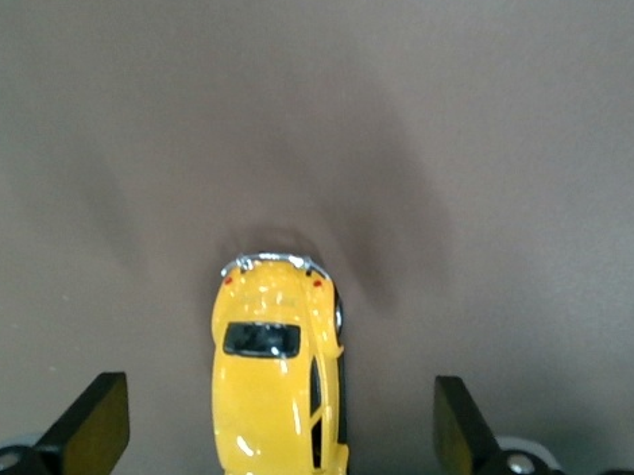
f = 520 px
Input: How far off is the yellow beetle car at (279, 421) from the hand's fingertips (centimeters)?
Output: 1.2
